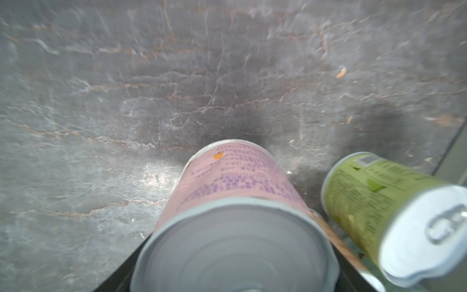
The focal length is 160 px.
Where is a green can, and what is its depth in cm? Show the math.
Location: (399, 211)
Edges: (377, 265), (413, 168)
Size in pixels = sqrt((413 - 377)^2 + (265 - 168)^2) = 103 px
True size: about 6.8 cm
Depth = focal length * true size / size in pixels = 160 * 6.8 / 103 = 10.6 cm
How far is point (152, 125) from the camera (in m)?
0.12
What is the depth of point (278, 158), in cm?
14.6
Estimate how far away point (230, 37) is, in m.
0.12
